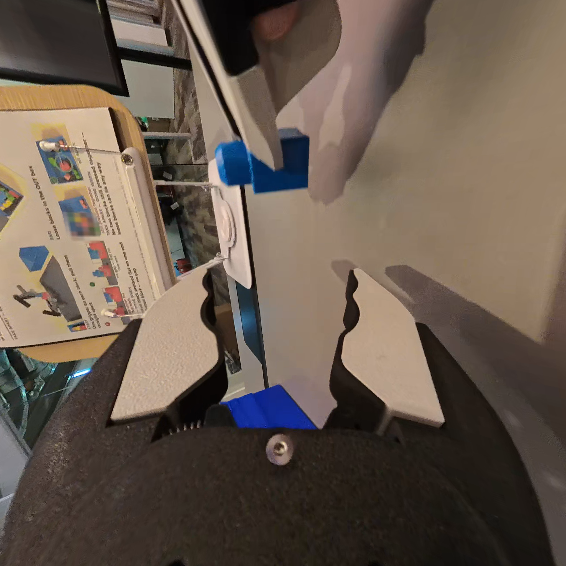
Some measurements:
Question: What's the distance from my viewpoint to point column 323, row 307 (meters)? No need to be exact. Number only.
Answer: 0.25

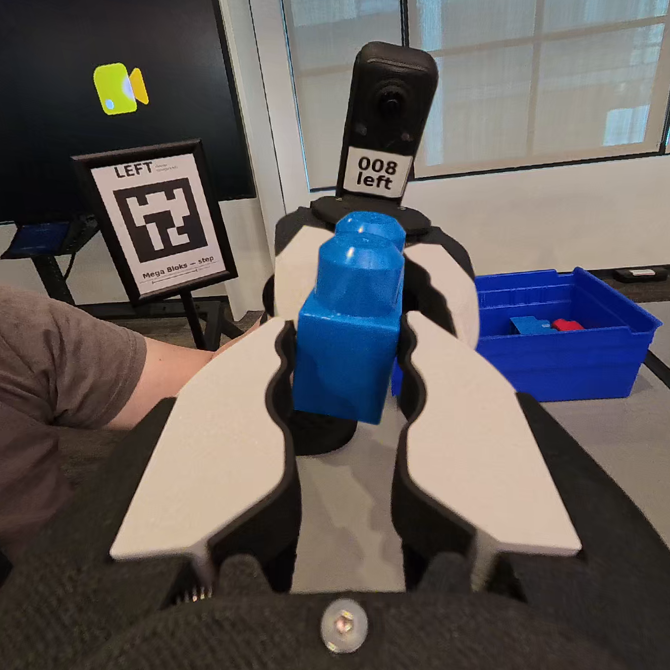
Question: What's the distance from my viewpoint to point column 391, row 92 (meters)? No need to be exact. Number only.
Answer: 0.21

